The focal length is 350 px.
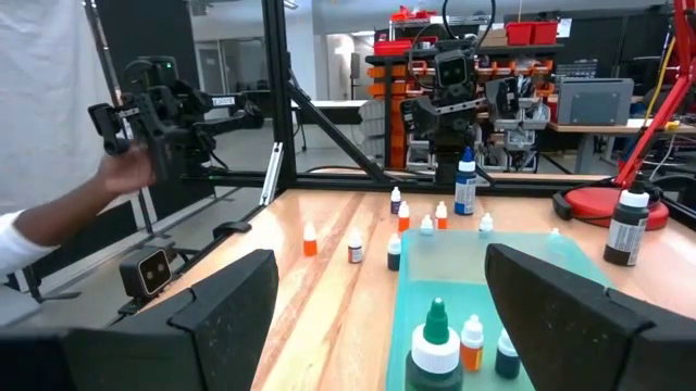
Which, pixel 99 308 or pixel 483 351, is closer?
pixel 483 351

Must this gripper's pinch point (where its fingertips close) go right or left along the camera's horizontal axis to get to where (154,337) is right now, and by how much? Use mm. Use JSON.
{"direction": "left", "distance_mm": 37}

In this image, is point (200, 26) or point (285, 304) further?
point (200, 26)

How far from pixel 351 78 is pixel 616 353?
463.0 cm

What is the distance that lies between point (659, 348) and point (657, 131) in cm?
68.6

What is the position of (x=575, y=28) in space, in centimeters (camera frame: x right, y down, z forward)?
(216.7, -160.5, 331.8)

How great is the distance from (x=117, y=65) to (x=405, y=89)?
1830mm

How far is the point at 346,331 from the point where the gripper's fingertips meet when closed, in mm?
268

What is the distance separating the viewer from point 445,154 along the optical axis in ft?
2.33

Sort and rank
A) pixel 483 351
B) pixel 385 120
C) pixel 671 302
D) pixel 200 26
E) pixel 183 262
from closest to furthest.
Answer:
pixel 483 351 < pixel 671 302 < pixel 183 262 < pixel 385 120 < pixel 200 26

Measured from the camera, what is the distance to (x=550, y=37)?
1.79 m

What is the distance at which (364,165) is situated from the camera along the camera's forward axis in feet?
2.49

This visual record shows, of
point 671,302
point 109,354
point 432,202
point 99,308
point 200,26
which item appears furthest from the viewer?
point 200,26

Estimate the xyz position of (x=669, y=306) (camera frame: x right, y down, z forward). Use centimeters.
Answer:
(34.2, 11.6, 37.2)

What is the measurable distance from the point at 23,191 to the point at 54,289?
646 millimetres

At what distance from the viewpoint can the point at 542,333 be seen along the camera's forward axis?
8.0 centimetres

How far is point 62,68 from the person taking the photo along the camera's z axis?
1.88m

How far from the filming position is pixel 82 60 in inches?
78.00

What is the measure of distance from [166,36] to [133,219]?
134.9 centimetres

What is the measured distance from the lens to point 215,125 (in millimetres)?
836

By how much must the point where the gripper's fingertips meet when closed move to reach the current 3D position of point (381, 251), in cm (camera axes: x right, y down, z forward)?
(3.8, 6.0, 40.2)

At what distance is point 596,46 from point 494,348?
4049 mm

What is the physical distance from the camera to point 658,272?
43.2cm

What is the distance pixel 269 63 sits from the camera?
734 millimetres

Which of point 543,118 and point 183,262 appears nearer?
point 183,262

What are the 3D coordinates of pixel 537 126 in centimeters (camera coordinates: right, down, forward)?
(105.6, -39.5, 195.0)

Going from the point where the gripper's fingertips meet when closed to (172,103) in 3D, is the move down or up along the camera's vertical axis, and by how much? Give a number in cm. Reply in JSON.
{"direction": "up", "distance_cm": 20.4}
